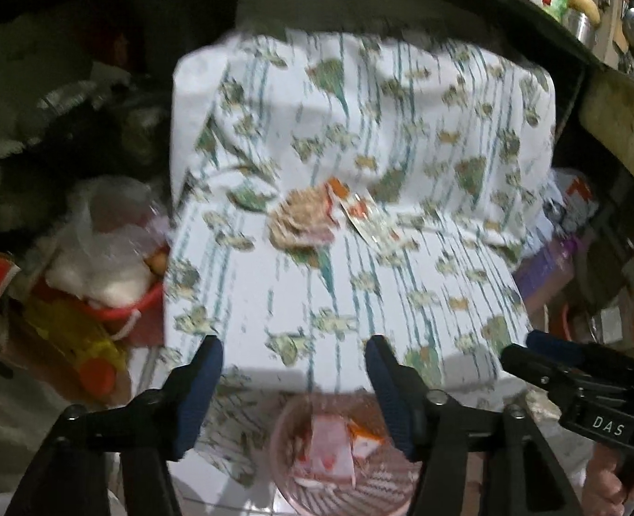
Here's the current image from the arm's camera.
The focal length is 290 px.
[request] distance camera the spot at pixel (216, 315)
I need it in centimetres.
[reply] 30.7 centimetres
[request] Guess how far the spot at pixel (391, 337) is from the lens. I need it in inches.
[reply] 13.0 inches
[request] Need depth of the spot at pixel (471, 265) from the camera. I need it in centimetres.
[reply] 44.7 centimetres
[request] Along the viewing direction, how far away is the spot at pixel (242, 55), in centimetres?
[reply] 35.3 centimetres
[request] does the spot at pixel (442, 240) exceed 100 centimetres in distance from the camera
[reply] no
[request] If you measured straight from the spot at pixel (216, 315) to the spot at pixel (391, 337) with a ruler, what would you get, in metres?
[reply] 0.208 metres
